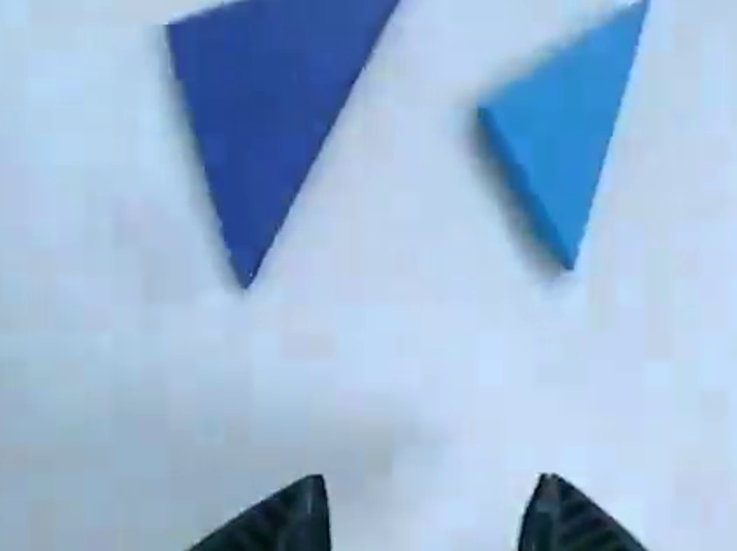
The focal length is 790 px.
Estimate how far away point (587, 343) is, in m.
0.155
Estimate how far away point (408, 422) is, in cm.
15.9
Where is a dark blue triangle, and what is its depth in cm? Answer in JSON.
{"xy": [275, 91], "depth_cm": 14.9}
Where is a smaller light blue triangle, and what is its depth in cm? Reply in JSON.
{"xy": [566, 118], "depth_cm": 14.6}
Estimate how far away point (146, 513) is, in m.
0.166
